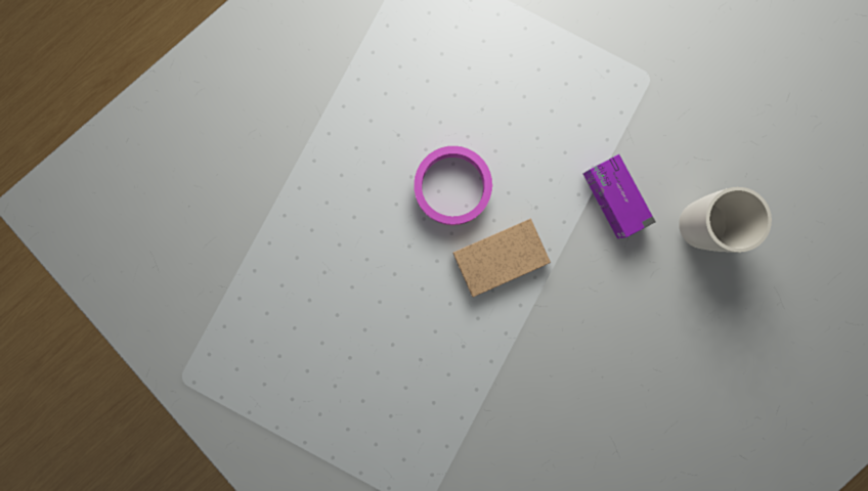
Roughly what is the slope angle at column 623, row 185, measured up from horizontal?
around 0°
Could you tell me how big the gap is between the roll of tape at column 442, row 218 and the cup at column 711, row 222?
around 0.233 m
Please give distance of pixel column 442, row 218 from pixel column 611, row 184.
around 0.204 m
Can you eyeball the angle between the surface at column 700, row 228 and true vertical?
around 2°
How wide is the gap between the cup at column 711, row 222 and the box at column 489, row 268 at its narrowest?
around 0.165 m
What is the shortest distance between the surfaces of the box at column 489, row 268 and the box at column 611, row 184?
around 0.086 m
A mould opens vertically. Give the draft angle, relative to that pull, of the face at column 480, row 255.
around 90°
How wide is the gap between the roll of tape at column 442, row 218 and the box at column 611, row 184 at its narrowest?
around 0.115 m
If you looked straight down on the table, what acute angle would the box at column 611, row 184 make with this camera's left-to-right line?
around 63°
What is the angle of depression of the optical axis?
around 88°
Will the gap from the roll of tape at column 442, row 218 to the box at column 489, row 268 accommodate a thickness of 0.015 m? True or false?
true
